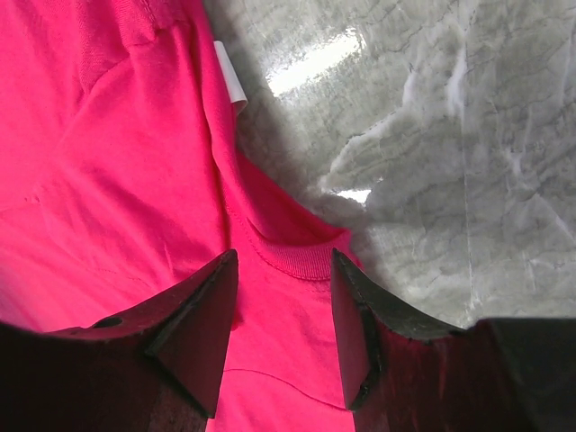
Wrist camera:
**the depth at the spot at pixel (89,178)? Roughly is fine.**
About 22 centimeters

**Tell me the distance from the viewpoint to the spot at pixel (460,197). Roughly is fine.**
About 14 centimeters

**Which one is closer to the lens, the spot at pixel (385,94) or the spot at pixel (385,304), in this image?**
The spot at pixel (385,304)

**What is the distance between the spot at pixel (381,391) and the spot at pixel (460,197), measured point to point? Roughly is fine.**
About 10 centimeters

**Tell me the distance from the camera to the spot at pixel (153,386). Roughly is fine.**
About 6 centimeters

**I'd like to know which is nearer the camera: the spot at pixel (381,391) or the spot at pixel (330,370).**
The spot at pixel (381,391)

